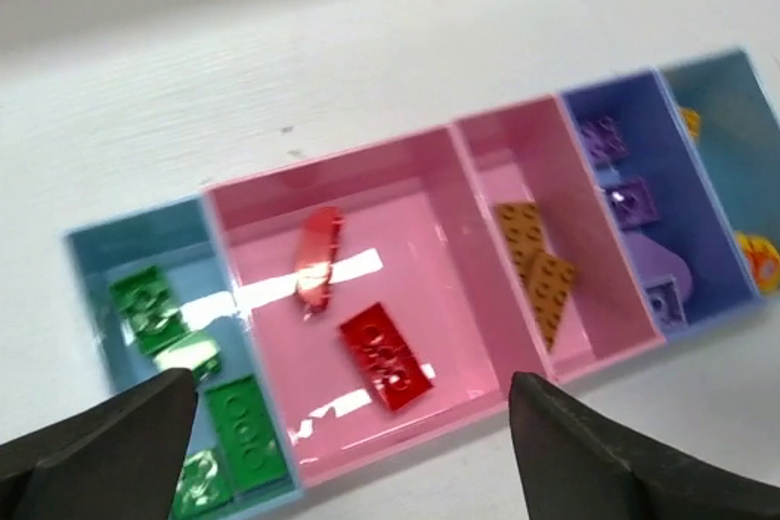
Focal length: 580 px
Question: Is the green brick seen at 195,353 horizontally offset to the right of the gripper?
[A] Yes
[B] No
Answer: [B] No

Question: If the camera-carrying gripper advances 30 centimetres, do the fingertips travel past the point even with the green lego seen at 142,297?
[A] Yes
[B] No
Answer: [A] Yes

Question: Tell me the move, in the camera's own directions (left/right, up/down, forward/back), that brings the green lego seen at 142,297 to where the green brick seen at 195,353 is.
[A] left by 3.5 centimetres, down by 3.2 centimetres and back by 1.0 centimetres
[B] right by 3.5 centimetres, up by 3.2 centimetres and back by 1.0 centimetres
[C] right by 3.5 centimetres, down by 3.2 centimetres and back by 1.0 centimetres
[D] left by 3.5 centimetres, up by 3.2 centimetres and back by 1.0 centimetres
Answer: [C] right by 3.5 centimetres, down by 3.2 centimetres and back by 1.0 centimetres

